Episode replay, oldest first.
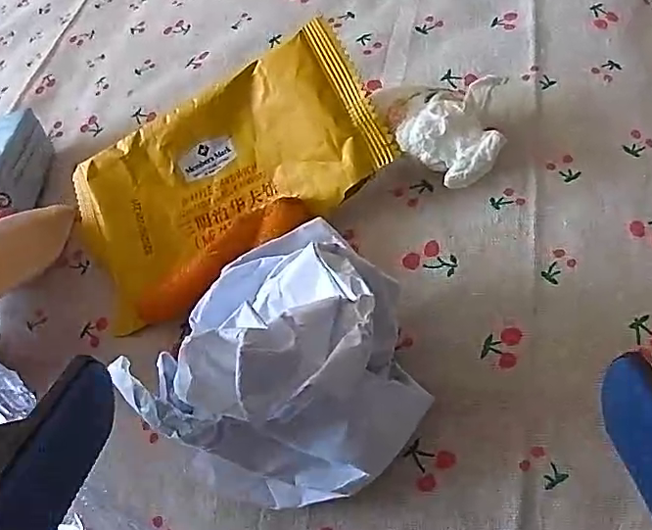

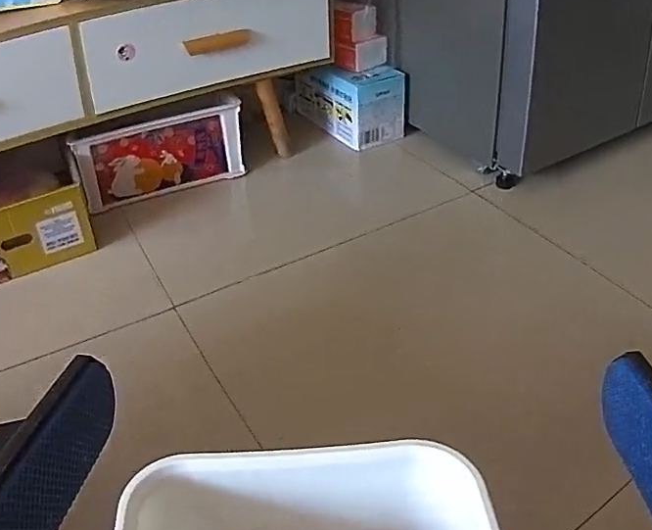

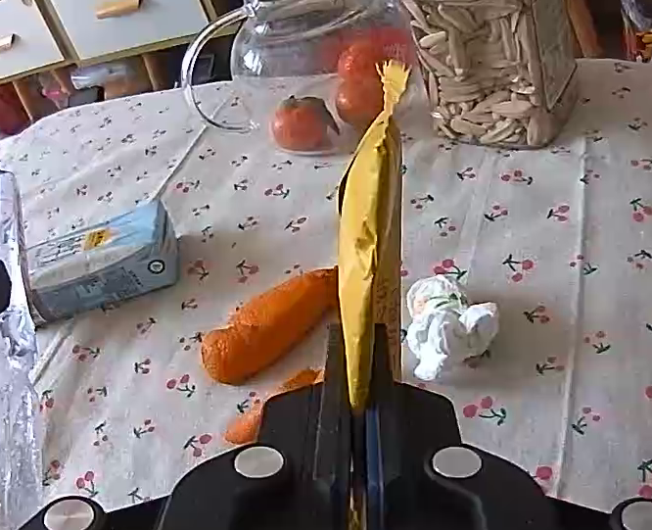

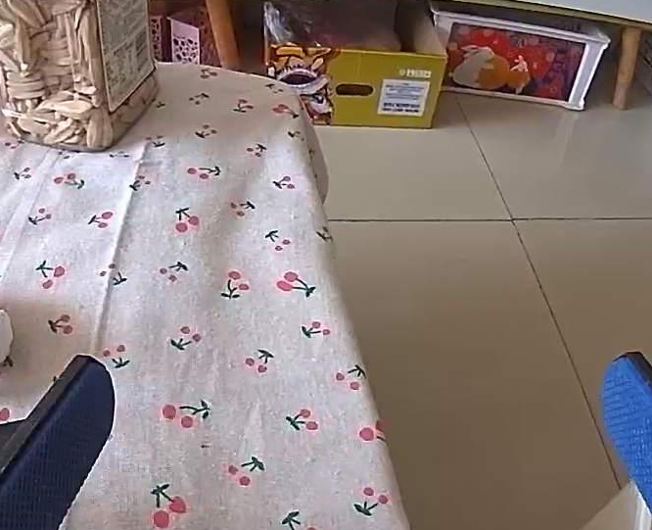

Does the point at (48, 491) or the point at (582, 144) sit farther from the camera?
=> The point at (582, 144)
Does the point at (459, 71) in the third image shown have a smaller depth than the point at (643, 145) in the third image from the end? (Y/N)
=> Y
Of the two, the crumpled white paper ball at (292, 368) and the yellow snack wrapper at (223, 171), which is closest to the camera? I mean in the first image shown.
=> The crumpled white paper ball
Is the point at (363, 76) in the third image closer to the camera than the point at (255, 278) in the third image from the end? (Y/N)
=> Y
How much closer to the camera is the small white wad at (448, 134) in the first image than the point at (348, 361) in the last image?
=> 7.1 cm
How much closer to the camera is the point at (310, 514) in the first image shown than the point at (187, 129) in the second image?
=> 93.4 cm
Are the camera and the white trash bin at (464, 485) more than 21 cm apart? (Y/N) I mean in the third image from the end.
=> Y
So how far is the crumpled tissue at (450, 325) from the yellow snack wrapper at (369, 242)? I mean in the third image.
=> 15.3 cm
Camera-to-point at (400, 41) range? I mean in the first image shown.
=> 26.0 cm
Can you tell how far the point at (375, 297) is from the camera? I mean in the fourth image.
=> 70.5 cm
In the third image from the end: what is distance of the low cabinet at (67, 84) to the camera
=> 91.0 cm
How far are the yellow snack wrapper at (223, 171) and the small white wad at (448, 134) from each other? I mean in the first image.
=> 8.6 cm
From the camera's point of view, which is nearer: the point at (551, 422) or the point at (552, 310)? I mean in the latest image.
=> The point at (551, 422)
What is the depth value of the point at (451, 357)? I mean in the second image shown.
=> 79.1 cm
